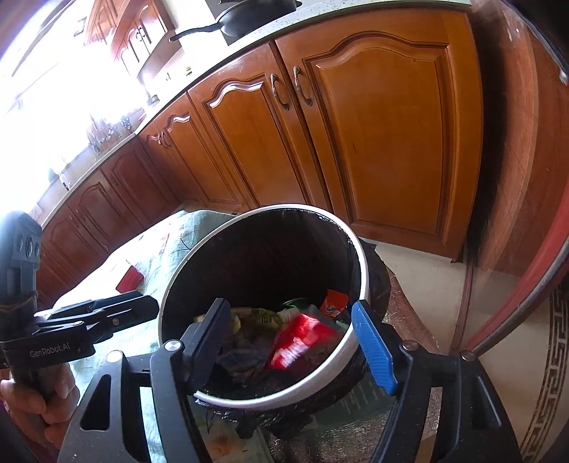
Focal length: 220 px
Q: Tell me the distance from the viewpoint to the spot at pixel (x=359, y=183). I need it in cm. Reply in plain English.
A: Relative to the camera, the spot at pixel (x=359, y=183) sits at a depth of 56 cm.
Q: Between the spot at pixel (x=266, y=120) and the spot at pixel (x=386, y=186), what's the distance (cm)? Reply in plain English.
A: As the crow flies, the spot at pixel (x=266, y=120) to the spot at pixel (x=386, y=186) is 38 cm.
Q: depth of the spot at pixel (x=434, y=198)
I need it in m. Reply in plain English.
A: The spot at pixel (x=434, y=198) appears at a camera distance of 0.45 m.
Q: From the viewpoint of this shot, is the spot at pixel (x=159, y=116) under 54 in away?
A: yep
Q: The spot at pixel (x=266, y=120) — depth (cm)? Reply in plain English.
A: From the lens, the spot at pixel (x=266, y=120) is about 56 cm away.
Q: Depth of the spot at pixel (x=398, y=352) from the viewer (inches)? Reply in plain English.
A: Along the camera's viewing axis, the spot at pixel (x=398, y=352) is 3 in out.
